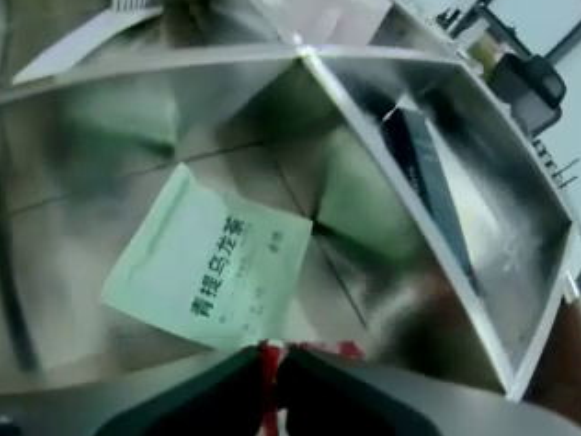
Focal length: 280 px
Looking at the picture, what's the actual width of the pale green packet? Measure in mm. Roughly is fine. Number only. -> 90
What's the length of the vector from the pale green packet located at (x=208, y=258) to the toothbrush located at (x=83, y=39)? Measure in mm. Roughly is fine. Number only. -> 191
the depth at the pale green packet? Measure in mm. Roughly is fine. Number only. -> 140
